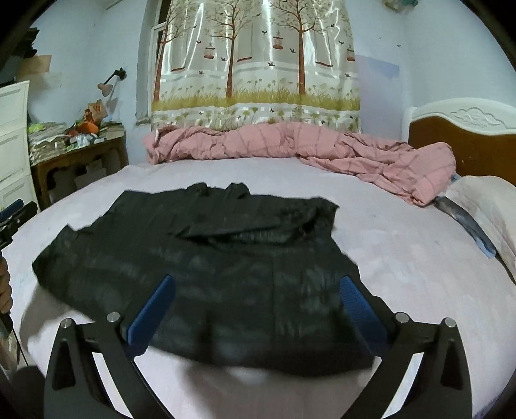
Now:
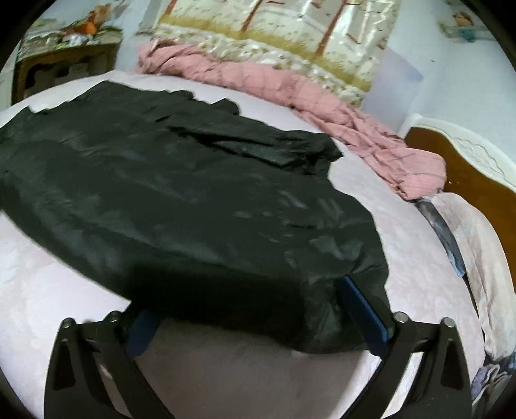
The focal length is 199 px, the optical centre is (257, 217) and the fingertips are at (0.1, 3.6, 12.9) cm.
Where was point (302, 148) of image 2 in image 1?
[296, 221]
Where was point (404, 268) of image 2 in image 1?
[417, 287]
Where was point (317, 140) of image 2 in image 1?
[309, 208]
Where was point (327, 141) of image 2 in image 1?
[318, 205]
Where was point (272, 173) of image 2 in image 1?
[273, 258]
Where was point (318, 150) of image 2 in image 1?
[310, 218]
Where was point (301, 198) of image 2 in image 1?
[293, 273]
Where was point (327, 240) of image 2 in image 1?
[314, 303]
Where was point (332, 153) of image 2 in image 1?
[328, 210]
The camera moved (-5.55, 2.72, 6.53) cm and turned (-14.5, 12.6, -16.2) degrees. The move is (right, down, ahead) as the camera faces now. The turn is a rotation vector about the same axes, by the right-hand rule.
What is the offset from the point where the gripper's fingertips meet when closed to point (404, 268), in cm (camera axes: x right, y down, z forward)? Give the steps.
Match in image 1: (417, 287)
Lens distortion: noticeable, but triangulation still works here
Without the rotation = (417, 287) rotated by (14.5, -12.6, 16.2) degrees = (334, 258)
Shift in x = 334 − 404 = -70 px
Pixels from centre = 334 − 257 = 77 px
Depth = (focal length × move right − pixels from centre × move ahead) ÷ shift = (199 × (-5.55) − 77 × 6.53) ÷ (-70) = (-1104.45 − 502.81) ÷ (-70) = -1607.26 ÷ (-70) = 23.0 cm
Right of the camera ≈ 22.1 cm
Down from the camera ≈ 7.6 cm
Offset = (right, down, depth) − fingertips = (22.1, 7.6, 23.0) − (0.1, 3.6, 12.9) = (22.0, 4.0, 10.1) cm
Between the fingers? no
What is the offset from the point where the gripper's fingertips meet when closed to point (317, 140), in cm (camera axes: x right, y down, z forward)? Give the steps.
Match in image 1: (309, 208)
Lens distortion: too large to triangulate
Depth by eye ≈ 26.7 cm
Right of the camera ≈ 8.9 cm
Down from the camera ≈ -11.4 cm
Offset = (right, down, depth) − fingertips = (8.9, -11.4, 26.7) − (0.1, 3.6, 12.9) = (8.8, -15.0, 13.8) cm
Between the fingers? no
